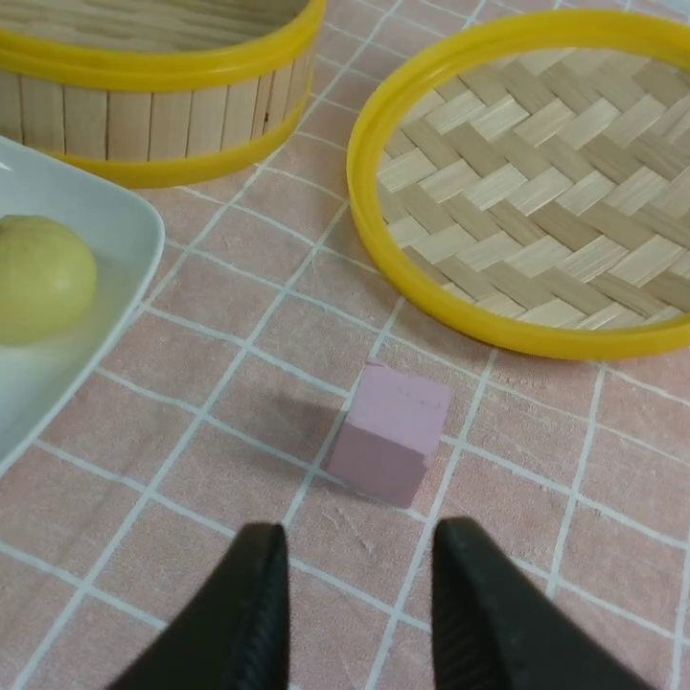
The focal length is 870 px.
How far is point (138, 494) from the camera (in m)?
0.308
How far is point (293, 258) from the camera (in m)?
0.407
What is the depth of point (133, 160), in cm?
40.5
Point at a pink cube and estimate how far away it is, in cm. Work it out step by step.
Pixel: (387, 439)
Edges: (367, 493), (413, 375)
Span in the image = √((413 - 367)² + (493 - 375)²) = 127 px
True span ≈ 4.7 cm
Depth = focal length × true span / span in the image = 870 × 4.7 / 127 = 32.2 cm
